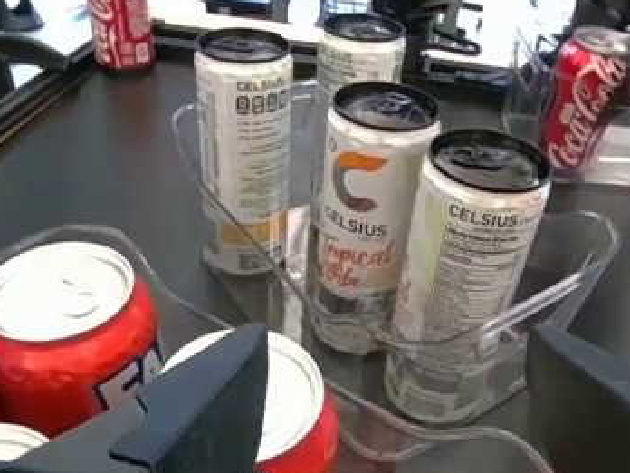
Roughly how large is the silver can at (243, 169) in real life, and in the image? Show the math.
Physical size ~ 16.0 cm
Edge pixels: (243, 29), (243, 274)
Apparent size = 274 - 29 = 245 px
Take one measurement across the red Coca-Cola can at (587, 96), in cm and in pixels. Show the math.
Physical size ~ 13.0 cm
Edge pixels: (571, 168), (603, 27)
Apparent size = sqrt((603 - 571)**2 + (168 - 27)**2) = 145 px
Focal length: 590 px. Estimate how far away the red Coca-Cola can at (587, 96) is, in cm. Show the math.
Depth = focal length * physical size / apparent size = 590 * 13.0 / 145 = 52.9 cm
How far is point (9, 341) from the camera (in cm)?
20.3
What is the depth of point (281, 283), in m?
0.41
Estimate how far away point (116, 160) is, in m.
0.54
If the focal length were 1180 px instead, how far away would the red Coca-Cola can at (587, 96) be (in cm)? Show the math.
Depth = focal length * physical size / apparent size = 1180 * 13.0 / 145 = 105.8 cm
